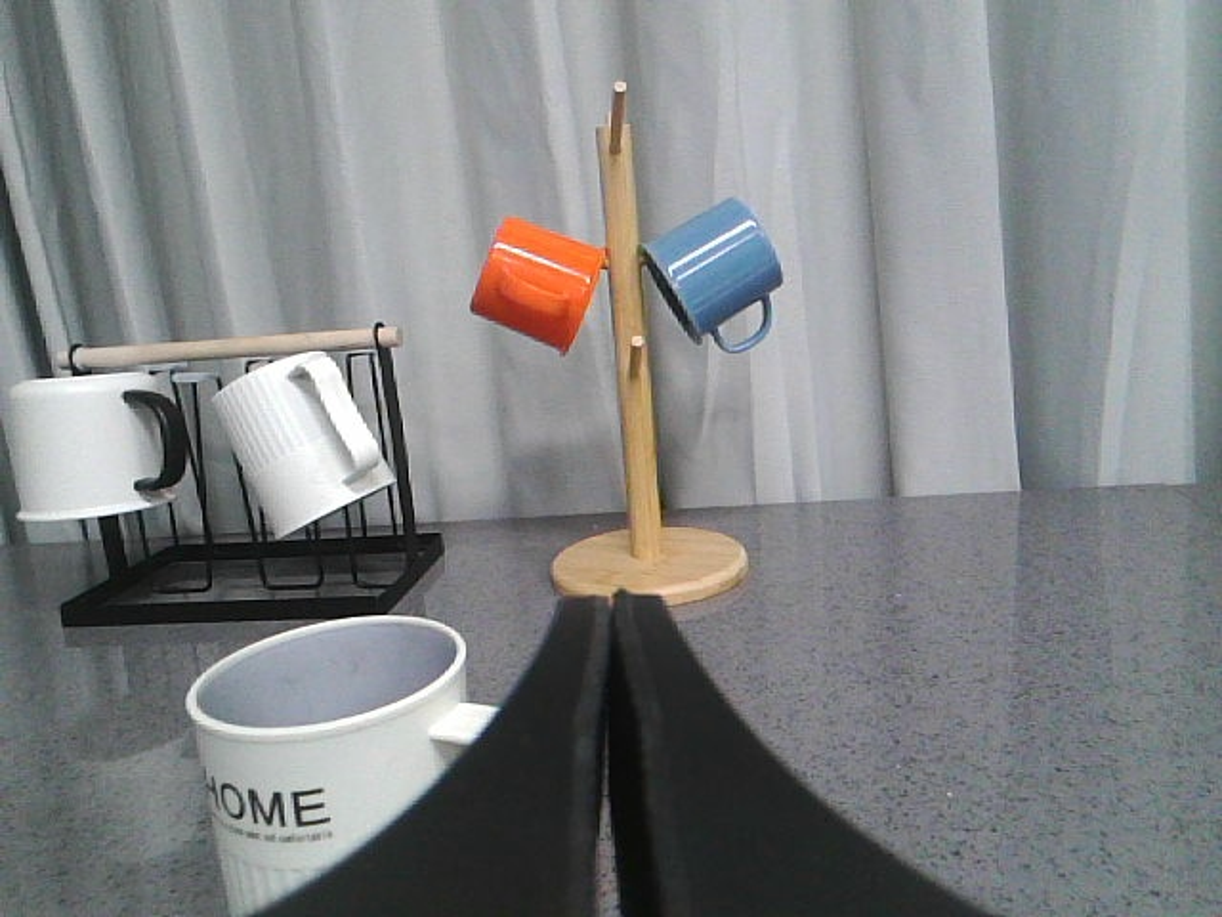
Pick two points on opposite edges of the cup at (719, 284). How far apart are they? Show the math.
Real span ≈ 7.2 cm
Opposite edges: (673, 310), (774, 253)
Apparent span = √((774 - 673)² + (310 - 253)²) = 116 px
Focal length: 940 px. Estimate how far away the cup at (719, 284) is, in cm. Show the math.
Depth = focal length × real span / apparent span = 940 × 7.2 / 116 = 58.3 cm
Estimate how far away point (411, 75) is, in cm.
76.3
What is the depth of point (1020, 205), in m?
0.724
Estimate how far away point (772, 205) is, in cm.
74.4
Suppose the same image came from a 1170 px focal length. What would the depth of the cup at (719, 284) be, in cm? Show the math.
Depth = focal length × real span / apparent span = 1170 × 7.2 / 116 = 72.6 cm
